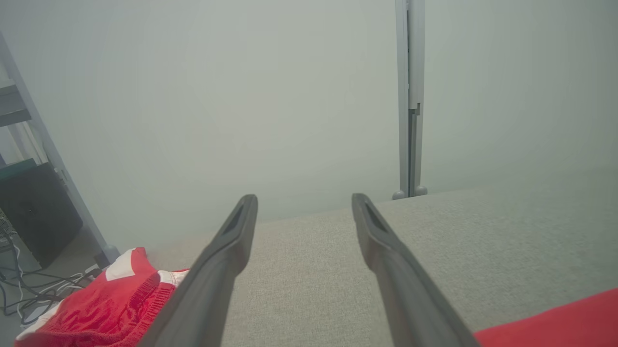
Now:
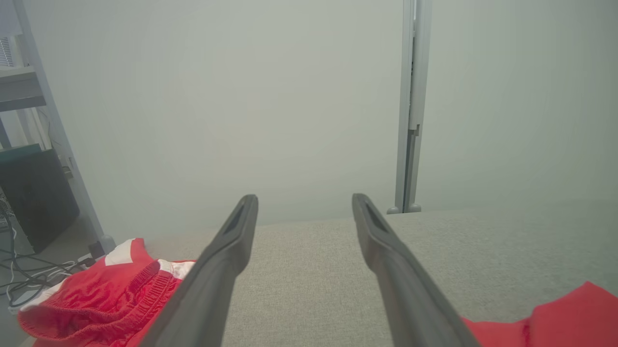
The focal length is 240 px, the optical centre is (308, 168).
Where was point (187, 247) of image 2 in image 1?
[189, 254]
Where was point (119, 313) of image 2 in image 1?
[121, 333]
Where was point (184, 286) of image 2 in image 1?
on the gripper
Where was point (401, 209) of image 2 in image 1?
[407, 192]
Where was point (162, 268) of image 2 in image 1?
[163, 280]
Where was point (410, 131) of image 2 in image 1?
[411, 111]
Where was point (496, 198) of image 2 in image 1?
[503, 173]
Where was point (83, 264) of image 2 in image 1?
[90, 275]
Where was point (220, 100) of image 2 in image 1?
[210, 96]
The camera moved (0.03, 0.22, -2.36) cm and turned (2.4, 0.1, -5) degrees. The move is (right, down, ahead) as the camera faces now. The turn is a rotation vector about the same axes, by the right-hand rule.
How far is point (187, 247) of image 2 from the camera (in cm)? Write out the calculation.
In image 1: (189, 254)
Lens distortion: small
With the camera's turn undone = (189, 254) rotated by (-2.4, -0.1, 5) degrees = (179, 255)
Disparity in x = 179 - 187 = -8 px, too small to triangulate
Depth: about 42.2 cm
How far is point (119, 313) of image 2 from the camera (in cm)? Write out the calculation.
In image 1: (121, 333)
Lens distortion: too large to triangulate
Depth: about 23.4 cm
